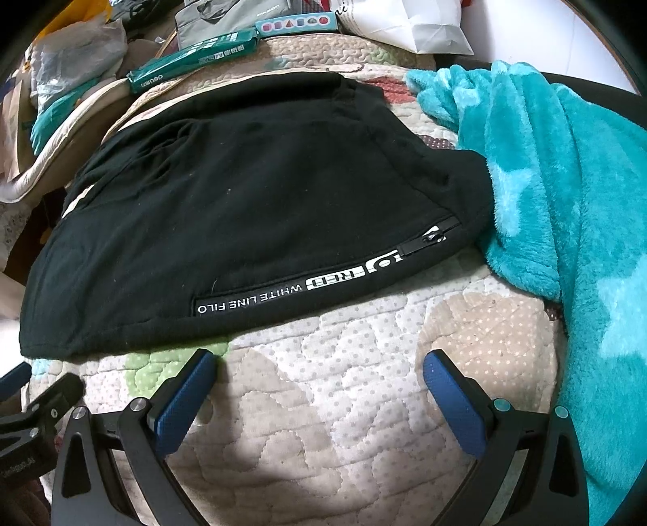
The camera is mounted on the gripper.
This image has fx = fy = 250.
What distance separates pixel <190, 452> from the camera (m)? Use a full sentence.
The range from the camera to pixel <190, 452> is 0.08 m.
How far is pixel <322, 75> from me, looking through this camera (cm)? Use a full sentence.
Along the camera's viewing axis, pixel <322, 75> is 23 cm out.
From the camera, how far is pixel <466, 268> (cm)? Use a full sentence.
Looking through the camera, pixel <466, 268> is about 13 cm away.
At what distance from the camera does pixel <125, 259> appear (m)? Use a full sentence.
The distance between the lens and pixel <125, 259> is 0.13 m.
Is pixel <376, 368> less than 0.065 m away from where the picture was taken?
no
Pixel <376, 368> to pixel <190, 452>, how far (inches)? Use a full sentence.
Going straight from pixel <376, 368> to pixel <190, 452> covers 4 in.
